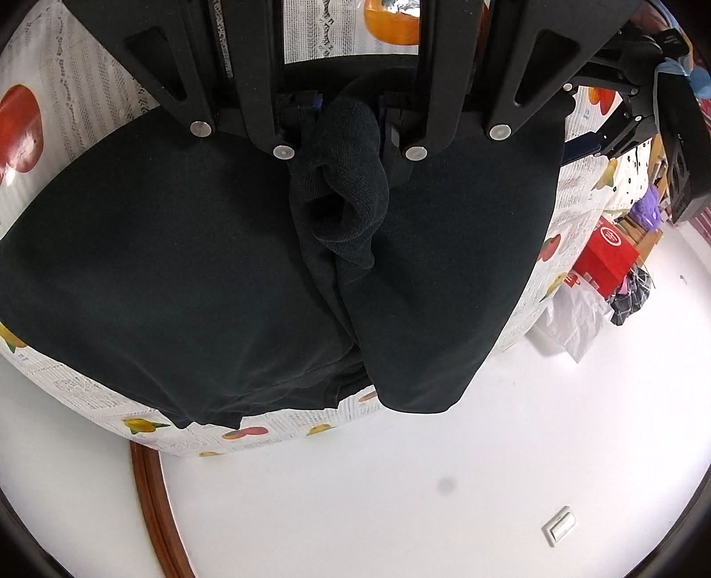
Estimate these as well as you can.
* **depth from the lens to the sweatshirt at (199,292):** 141 millimetres
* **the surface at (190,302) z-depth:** 142 millimetres
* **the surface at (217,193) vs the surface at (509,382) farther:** the surface at (509,382)
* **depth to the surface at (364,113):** 69 millimetres
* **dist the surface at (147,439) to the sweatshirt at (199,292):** 367 millimetres
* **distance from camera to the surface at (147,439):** 282 millimetres
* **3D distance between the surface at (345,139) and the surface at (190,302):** 129 millimetres
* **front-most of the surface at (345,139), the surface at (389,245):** the surface at (345,139)
